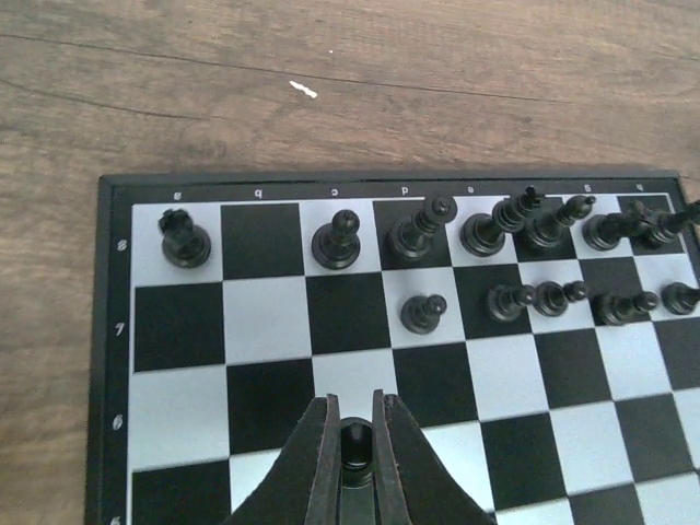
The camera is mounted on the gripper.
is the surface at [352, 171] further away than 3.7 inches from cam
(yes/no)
Yes.
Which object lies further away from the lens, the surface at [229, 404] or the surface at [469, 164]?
The surface at [469, 164].
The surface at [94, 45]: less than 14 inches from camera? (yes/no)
Yes.
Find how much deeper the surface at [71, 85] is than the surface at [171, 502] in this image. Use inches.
2.0 inches.
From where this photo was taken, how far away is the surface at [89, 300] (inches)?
6.6 inches.
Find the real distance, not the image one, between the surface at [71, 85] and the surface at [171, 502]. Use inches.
7.1 inches.
